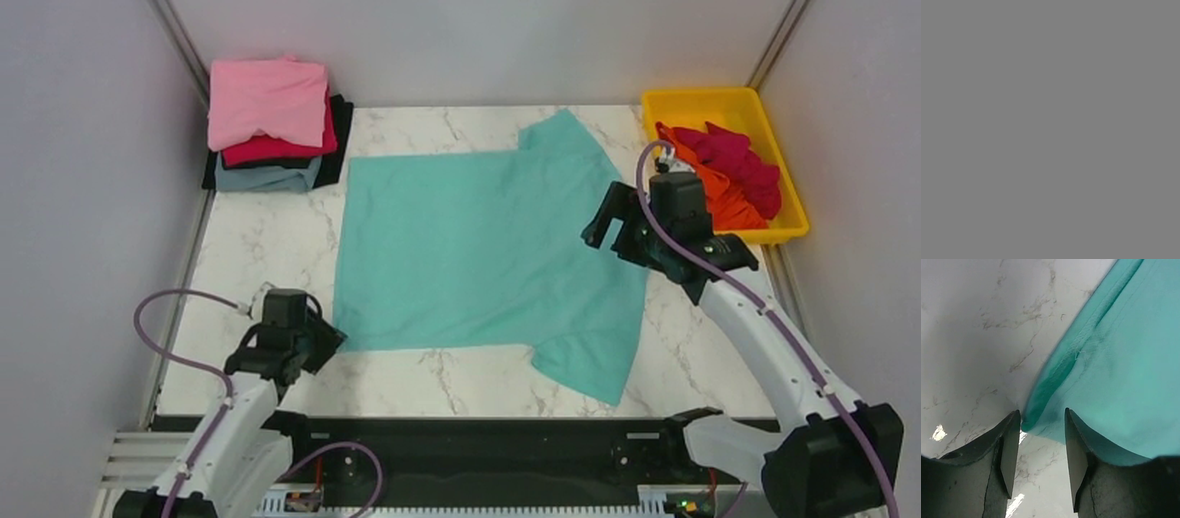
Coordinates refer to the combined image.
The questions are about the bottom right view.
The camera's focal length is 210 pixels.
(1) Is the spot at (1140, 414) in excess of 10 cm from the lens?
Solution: Yes
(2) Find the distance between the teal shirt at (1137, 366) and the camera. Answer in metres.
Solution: 0.193 m
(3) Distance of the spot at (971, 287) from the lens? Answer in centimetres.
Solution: 10.7 cm
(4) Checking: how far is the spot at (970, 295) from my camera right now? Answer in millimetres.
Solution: 108 mm
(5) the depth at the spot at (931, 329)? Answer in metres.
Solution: 0.106 m
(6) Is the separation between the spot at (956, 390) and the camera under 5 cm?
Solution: No
